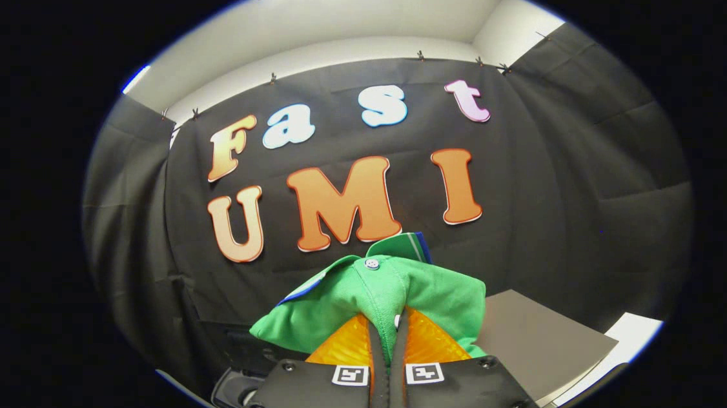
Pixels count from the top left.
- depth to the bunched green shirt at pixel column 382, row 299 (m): 0.12
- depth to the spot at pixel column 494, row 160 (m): 0.67
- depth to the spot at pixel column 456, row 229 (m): 0.63
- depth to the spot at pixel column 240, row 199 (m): 0.72
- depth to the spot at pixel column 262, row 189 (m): 0.72
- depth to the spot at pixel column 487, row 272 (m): 0.60
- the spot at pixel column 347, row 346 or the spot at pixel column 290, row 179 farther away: spot at pixel column 290, row 179
